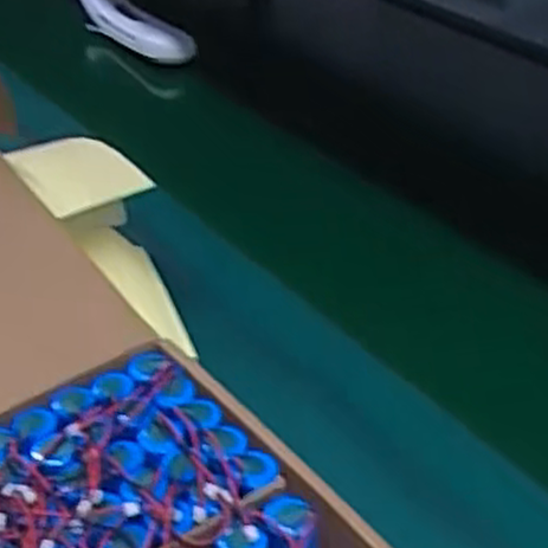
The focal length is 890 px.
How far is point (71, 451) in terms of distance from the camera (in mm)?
357

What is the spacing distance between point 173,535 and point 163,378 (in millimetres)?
83

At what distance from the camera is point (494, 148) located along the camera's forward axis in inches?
55.20

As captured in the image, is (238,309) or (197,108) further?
(197,108)

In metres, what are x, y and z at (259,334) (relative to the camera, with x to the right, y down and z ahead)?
(-0.008, 0.035, 0.519)

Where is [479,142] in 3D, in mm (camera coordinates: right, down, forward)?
(319, -203, 1404)

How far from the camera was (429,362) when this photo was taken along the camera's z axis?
67.8 cm

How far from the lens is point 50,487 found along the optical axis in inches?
13.21

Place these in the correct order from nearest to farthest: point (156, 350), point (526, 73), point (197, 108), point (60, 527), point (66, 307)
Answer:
point (60, 527) → point (156, 350) → point (66, 307) → point (197, 108) → point (526, 73)

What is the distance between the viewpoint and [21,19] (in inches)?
40.97

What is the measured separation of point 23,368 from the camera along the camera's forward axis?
49.3cm

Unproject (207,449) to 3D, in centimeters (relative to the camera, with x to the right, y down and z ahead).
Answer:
(-2.6, 6.9, 35.2)

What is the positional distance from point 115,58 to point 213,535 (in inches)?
27.08

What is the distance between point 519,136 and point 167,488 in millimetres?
1124

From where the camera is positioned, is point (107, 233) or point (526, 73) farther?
point (526, 73)

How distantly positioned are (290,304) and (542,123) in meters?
0.88

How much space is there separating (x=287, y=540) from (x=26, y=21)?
86.2 cm

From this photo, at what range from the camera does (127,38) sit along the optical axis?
0.87 metres

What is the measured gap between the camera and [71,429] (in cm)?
36.1

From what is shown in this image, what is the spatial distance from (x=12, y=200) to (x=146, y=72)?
16.45 inches

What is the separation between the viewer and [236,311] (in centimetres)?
53.2

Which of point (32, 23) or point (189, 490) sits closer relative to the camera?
point (189, 490)

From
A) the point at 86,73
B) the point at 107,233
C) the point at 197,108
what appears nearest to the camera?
the point at 107,233
